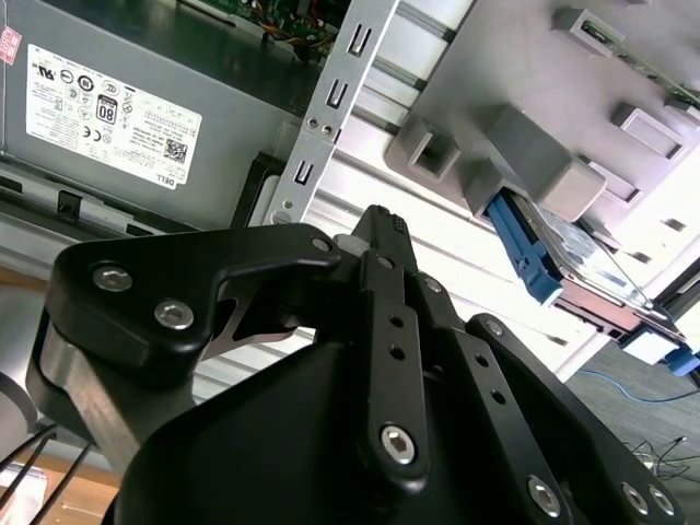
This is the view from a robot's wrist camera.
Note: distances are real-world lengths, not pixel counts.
Measured point to point, the spot at <63, 225> and the spot at <20, 321> are 27.3 cm apart.
Between the spot at <96, 207> and the spot at <622, 360>, the distance is 180.1 cm.
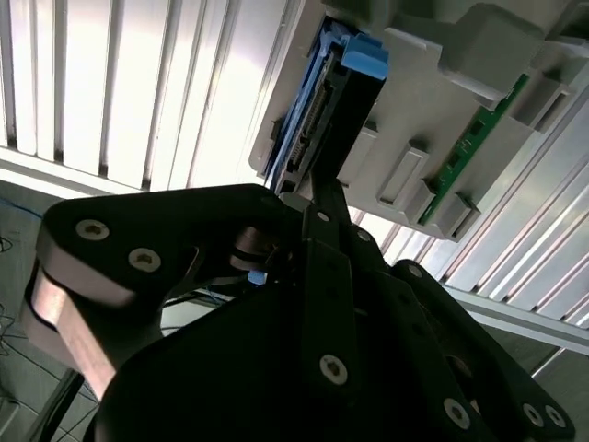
Measured point to point, the spot at <408, 153> and the spot at <63, 44> are 28.4 cm apart.
Between the spot at <340, 47> and the spot at <361, 231>, the distance is 7.2 cm.
